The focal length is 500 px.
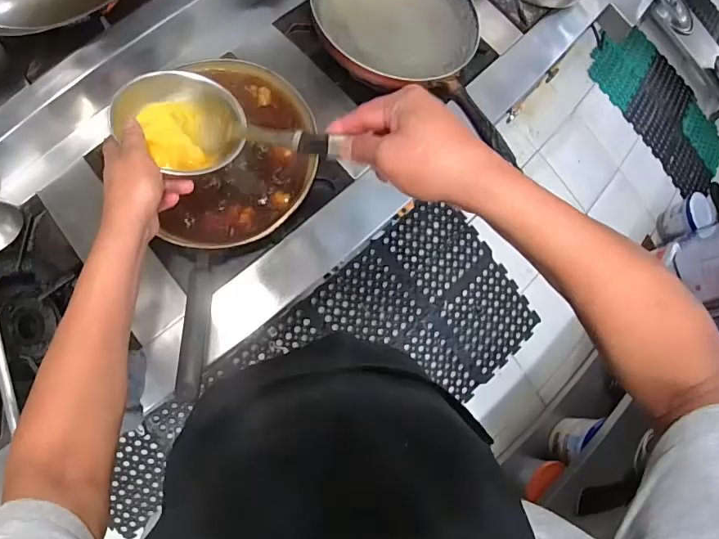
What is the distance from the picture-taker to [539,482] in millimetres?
1213

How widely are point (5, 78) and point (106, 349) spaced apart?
0.536 metres

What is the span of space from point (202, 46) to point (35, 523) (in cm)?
76.1

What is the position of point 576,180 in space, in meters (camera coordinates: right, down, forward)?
(0.837, -0.300, 1.749)

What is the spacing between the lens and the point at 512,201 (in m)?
0.342

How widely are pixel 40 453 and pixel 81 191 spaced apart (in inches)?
19.15

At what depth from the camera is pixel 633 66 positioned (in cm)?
190.5

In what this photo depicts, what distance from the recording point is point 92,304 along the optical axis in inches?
15.02

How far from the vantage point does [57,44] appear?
59.6 centimetres

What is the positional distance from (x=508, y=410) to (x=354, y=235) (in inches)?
41.22

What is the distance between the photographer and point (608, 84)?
1867mm

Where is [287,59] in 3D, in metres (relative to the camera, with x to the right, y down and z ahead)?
(-0.106, -0.348, 0.782)

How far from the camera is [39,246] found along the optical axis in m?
0.643

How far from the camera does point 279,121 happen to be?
2.195ft

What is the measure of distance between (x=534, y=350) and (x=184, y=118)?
1.390 metres

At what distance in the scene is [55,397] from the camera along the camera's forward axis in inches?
13.42

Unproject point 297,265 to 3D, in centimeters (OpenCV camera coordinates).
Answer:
(-9.1, -0.6, 73.7)

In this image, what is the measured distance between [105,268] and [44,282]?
377mm
